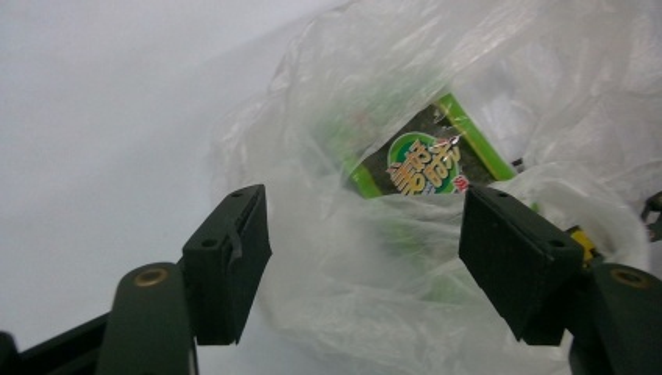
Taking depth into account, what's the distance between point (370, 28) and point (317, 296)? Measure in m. 0.213 meters.
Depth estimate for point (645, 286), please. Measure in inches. 2.4 inches.
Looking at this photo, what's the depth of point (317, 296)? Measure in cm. 20.1 centimeters.
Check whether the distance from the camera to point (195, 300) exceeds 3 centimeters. Yes.
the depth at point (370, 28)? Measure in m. 0.277 meters.
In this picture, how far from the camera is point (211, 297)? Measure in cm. 7.1 centimeters.
